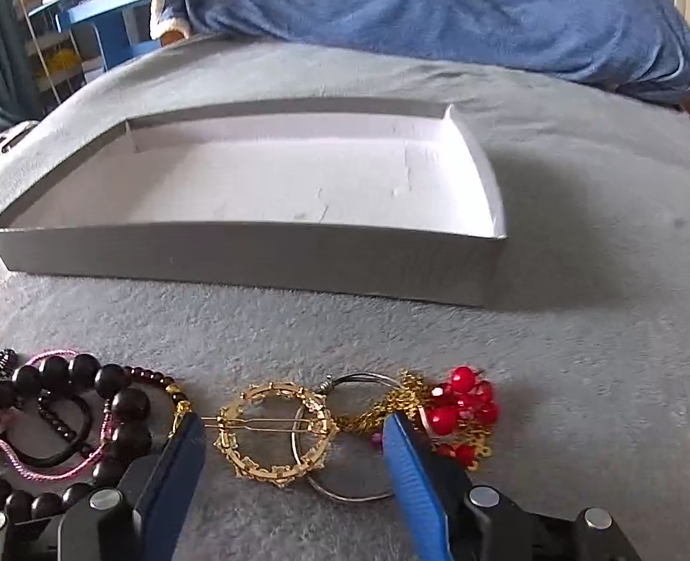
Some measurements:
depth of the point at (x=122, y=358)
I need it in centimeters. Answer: 15.3
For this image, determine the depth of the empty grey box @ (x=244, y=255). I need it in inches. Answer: 6.6
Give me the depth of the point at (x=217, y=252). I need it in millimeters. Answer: 169
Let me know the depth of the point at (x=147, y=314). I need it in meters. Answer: 0.173
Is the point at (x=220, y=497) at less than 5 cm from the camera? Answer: no
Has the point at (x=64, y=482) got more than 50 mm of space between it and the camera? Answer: yes
